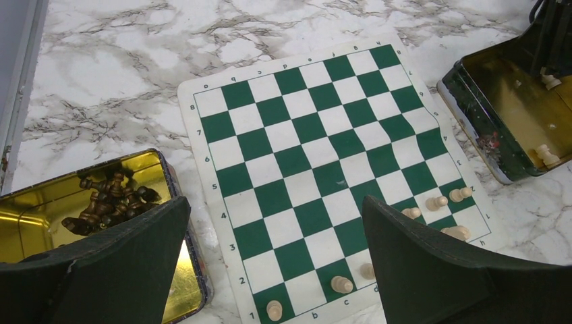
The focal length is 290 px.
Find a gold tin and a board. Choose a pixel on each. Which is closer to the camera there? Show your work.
Gold tin: at (34, 207), depth ≈ 30.8 cm
Board: at (318, 128), depth ≈ 38.2 cm
Comparison: 30.8 < 38.2
Answer: gold tin
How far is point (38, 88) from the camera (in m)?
0.369
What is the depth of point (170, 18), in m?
0.419
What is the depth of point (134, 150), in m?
0.353
